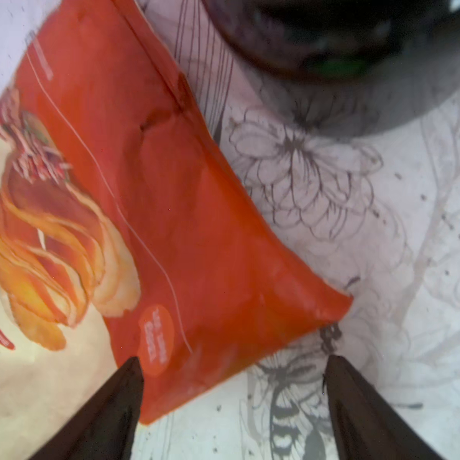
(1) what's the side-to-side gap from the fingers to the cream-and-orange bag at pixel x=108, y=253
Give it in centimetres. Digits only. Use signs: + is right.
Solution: -6.0
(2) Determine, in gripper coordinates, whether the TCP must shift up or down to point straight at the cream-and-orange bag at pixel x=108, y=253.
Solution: up
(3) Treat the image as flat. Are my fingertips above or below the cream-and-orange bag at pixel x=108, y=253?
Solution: below
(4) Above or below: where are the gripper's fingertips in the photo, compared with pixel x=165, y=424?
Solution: above
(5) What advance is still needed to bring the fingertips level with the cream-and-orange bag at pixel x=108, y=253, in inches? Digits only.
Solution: 1.5
